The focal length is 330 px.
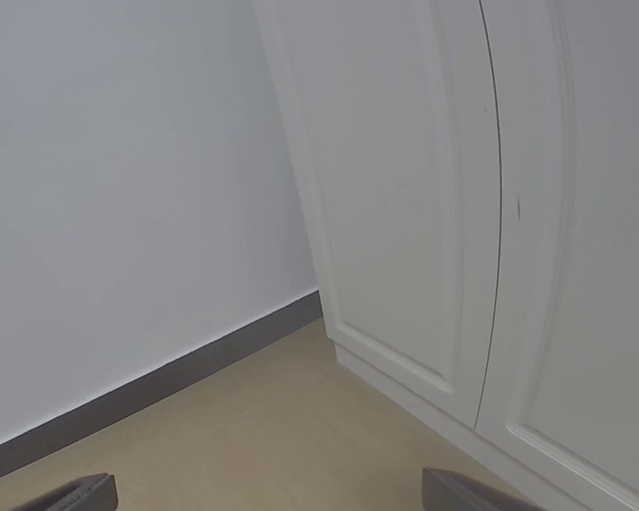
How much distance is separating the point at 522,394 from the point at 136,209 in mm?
765

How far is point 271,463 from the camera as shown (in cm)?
54.8

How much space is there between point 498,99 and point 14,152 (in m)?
0.783

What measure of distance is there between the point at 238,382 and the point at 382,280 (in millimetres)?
487

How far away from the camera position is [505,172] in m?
0.323

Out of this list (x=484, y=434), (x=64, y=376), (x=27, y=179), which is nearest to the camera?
(x=484, y=434)

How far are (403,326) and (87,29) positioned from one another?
0.841 metres

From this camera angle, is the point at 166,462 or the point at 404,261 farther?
the point at 166,462

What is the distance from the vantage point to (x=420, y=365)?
539mm

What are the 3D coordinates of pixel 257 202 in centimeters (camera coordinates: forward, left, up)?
(82.4, 15.3, 13.5)

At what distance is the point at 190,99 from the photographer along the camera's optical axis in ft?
2.232

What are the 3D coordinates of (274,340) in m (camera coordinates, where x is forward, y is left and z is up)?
(0.929, 0.127, -0.245)

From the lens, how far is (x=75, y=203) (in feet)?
1.884

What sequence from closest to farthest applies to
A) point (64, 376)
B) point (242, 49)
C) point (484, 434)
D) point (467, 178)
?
1. point (467, 178)
2. point (484, 434)
3. point (64, 376)
4. point (242, 49)

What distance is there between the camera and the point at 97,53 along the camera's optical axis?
21.40 inches

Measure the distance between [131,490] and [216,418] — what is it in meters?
0.252

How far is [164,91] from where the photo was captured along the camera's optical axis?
0.643m

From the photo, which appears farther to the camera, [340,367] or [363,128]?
[340,367]

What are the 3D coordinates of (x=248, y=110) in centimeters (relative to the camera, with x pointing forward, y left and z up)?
(76.5, 16.0, 35.1)

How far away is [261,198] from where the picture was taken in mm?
830

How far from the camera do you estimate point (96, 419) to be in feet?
2.120

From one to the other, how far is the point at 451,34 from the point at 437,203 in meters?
0.191

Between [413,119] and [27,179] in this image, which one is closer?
[413,119]
